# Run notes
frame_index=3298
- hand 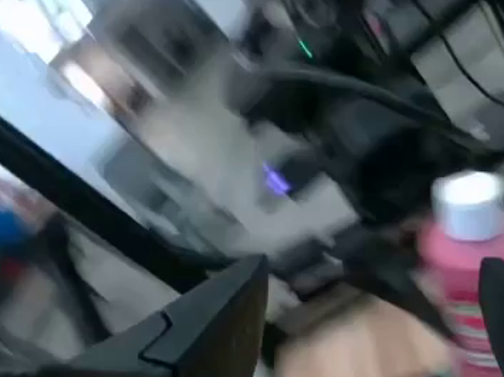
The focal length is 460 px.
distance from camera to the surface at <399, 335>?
56.8 cm
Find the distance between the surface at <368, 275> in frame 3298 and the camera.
26.6 cm
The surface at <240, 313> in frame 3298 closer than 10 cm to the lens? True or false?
true
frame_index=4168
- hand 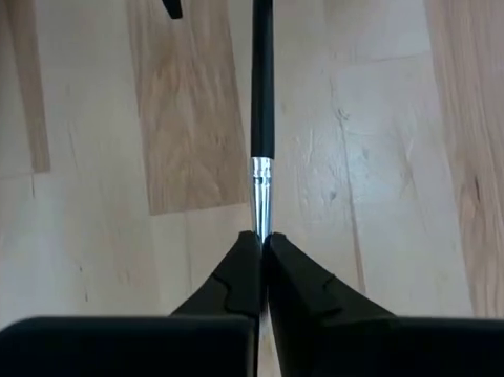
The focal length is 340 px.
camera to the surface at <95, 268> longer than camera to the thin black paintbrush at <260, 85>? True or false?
true
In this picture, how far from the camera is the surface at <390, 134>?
15.4 cm
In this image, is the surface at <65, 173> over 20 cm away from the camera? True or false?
false
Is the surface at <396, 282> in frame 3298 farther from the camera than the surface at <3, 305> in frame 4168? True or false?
true
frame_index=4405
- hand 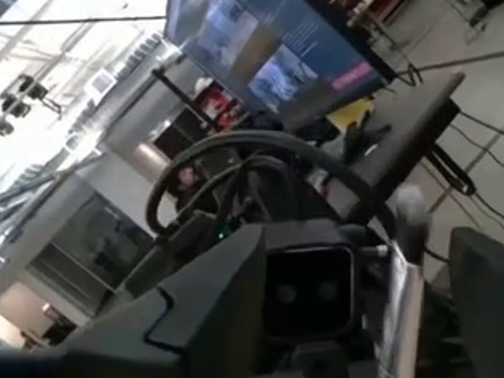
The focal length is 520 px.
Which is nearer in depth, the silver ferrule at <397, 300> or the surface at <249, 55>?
the silver ferrule at <397, 300>
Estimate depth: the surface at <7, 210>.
465.2 cm
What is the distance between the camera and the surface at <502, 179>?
250.5 cm
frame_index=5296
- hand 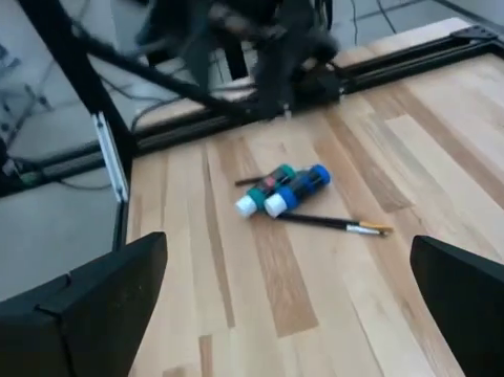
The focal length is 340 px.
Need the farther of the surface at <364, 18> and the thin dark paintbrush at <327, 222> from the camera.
the surface at <364, 18>
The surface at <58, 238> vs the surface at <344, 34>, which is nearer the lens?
the surface at <58, 238>
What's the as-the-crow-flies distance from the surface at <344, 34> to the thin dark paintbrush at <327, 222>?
266.9 cm
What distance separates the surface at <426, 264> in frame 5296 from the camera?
9.7 cm
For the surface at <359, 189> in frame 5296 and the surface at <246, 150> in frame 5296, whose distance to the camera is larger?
the surface at <246, 150> in frame 5296
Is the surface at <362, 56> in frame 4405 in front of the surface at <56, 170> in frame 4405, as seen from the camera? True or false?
true
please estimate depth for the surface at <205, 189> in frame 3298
410.8 cm
